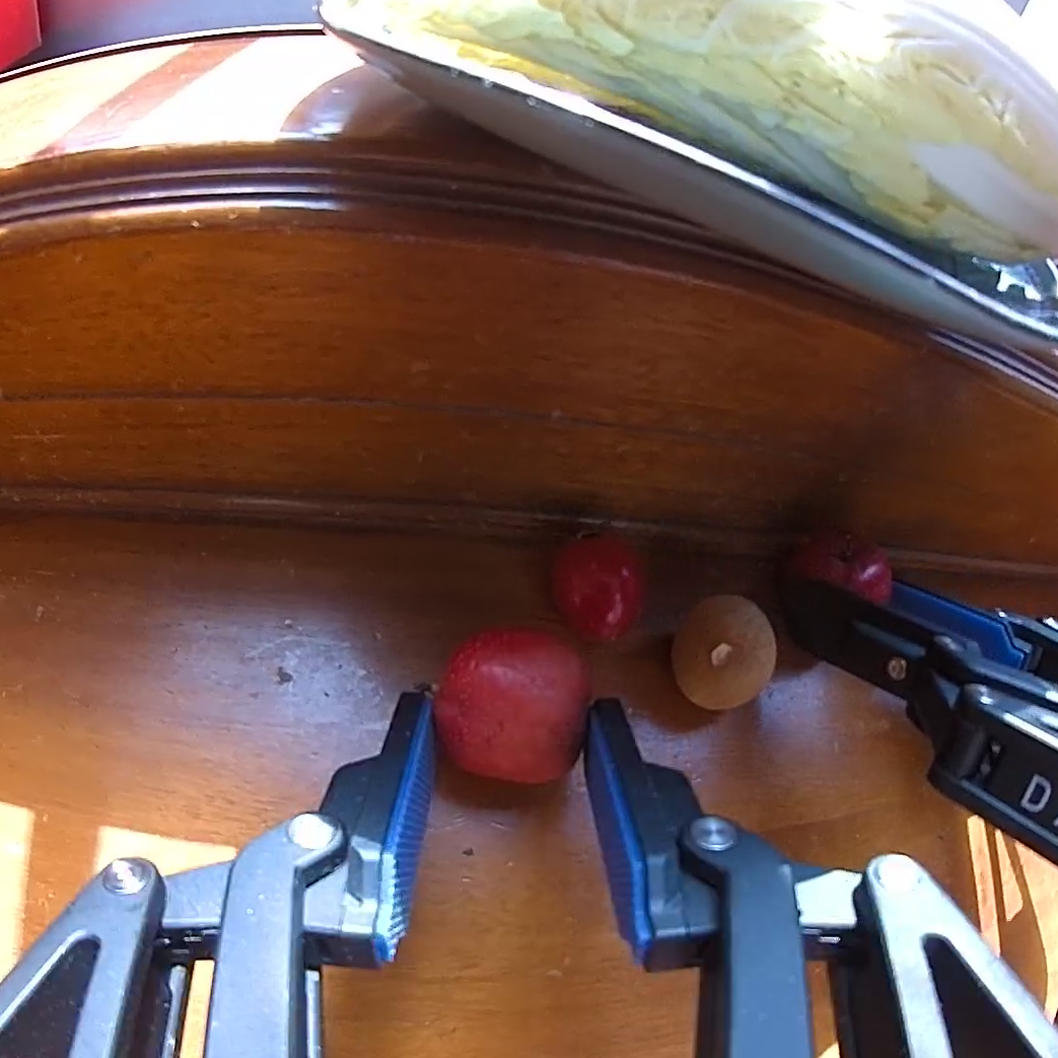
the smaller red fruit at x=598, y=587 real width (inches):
0.9
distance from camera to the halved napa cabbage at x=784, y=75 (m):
0.067
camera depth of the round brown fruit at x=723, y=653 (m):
0.139
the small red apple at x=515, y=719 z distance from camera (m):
0.112
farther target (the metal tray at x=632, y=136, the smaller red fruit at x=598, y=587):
smaller red fruit
